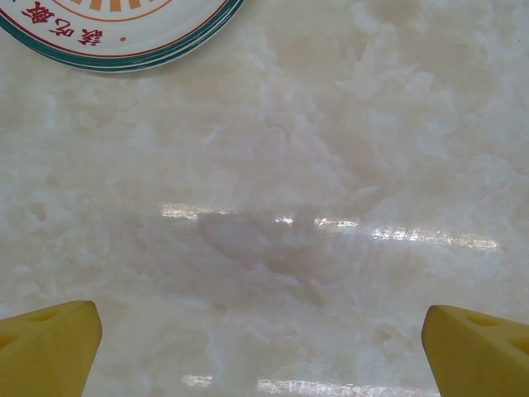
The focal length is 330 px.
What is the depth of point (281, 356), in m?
0.236
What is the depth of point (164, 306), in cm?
23.4
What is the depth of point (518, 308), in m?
0.237
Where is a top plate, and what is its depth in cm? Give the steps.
Pixel: (85, 28)
Opposite edges: (19, 29), (203, 29)
Size in pixels = 203 - 19 = 184 px
Real size ≈ 11.7 cm
Distance = focal length × real size / size in pixels = 330 × 11.7 / 184 = 21.0 cm
